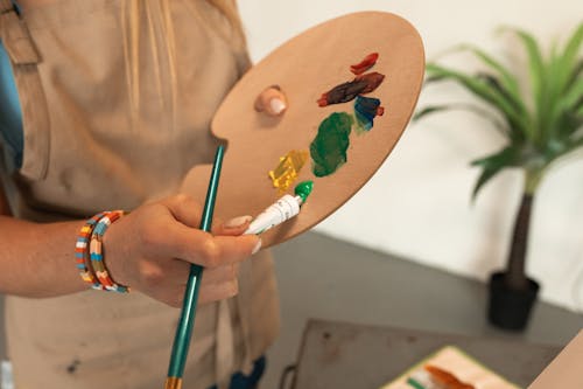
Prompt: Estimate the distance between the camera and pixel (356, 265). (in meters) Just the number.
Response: 2.621

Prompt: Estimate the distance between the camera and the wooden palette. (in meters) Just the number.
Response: 0.825

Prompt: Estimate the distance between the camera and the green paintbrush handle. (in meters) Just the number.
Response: 0.704

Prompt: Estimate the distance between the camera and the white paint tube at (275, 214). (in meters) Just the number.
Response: 0.720

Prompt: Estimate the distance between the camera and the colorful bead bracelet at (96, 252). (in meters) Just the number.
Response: 0.789

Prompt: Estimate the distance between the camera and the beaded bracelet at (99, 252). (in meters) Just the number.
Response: 0.789

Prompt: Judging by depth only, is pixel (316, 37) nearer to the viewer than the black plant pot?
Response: Yep.

